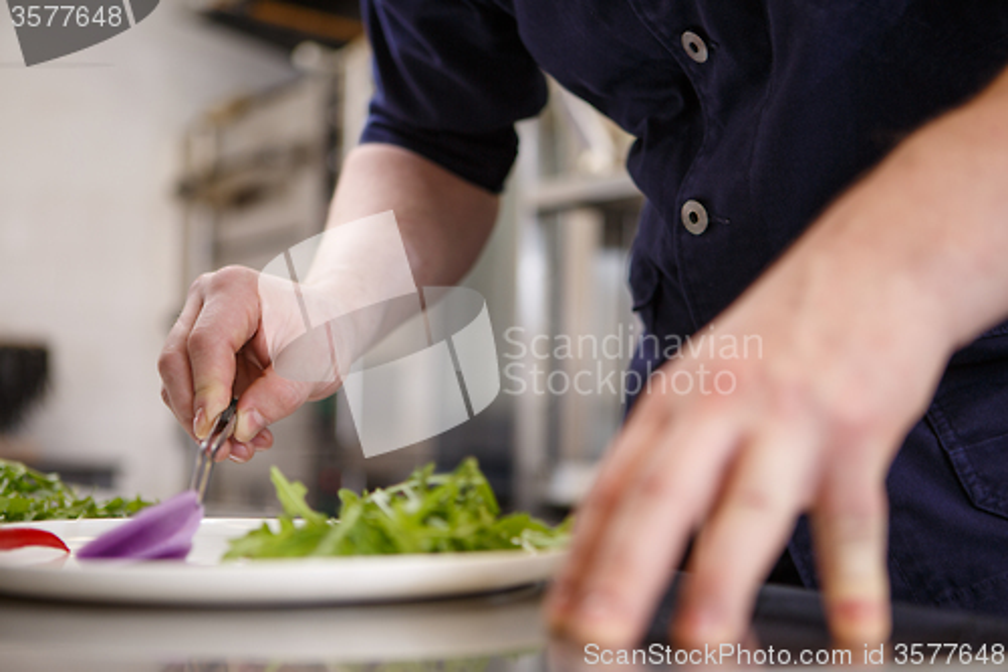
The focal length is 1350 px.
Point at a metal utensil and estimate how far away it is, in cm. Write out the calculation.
Pixel: (212, 449)
Edges: (196, 495), (234, 400)
Size in the image = sqrt((234 - 196)**2 + (495 - 400)**2) = 102 px
True size ~ 5.6 cm
Depth = focal length * true size / size in the image = 1350 * 5.6 / 102 = 74.1 cm
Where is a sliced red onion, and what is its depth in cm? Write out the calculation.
Pixel: (152, 531)
Edges: (81, 557), (202, 513)
Size in the image = sqrt((202 - 81)**2 + (557 - 513)**2) = 129 px
True size ~ 5.3 cm
Depth = focal length * true size / size in the image = 1350 * 5.3 / 129 = 55.5 cm
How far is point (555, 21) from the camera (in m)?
0.81
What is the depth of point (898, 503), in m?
0.73
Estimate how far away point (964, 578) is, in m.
0.72
